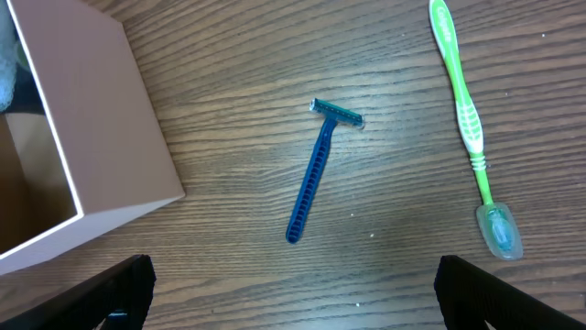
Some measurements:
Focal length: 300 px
If the image is cropped to the columns between its left edge and the blue razor at pixel 336,115's center, is the green toothbrush at pixel 499,229's center inside the crop?
=> no
In an upside-down mirrored copy of this picture, flipped only top to bottom, which half holds the green toothbrush at pixel 499,229: right or left?
=> right
